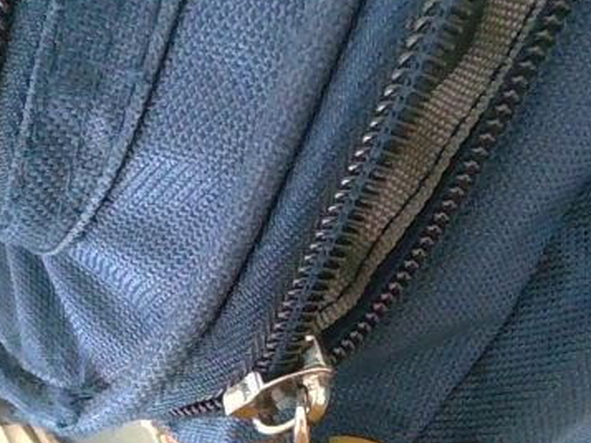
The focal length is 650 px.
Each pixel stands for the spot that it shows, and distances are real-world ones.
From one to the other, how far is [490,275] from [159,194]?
44mm

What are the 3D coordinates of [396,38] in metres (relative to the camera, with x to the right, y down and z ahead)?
(0.011, -0.020, 0.072)

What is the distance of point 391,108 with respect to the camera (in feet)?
0.248

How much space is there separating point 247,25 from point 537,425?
6.8 cm

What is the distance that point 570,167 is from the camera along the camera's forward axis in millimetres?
81

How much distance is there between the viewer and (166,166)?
0.078 metres

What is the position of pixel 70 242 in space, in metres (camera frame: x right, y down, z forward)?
(-0.030, 0.003, 0.087)

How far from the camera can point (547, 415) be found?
0.092 m

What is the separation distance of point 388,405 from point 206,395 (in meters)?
0.026

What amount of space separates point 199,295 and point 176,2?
0.034 meters

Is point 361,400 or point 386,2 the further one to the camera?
point 361,400

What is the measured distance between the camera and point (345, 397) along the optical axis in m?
0.094

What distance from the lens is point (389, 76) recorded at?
7.4cm

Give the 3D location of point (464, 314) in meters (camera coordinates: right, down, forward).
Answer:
(0.023, 0.013, 0.088)

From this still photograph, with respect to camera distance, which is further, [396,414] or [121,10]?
[396,414]

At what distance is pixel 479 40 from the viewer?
7.7cm

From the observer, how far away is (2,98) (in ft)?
0.249

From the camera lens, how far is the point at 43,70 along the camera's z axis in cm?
7.4

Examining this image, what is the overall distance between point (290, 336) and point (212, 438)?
27 millimetres

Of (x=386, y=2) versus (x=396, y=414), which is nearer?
(x=386, y=2)
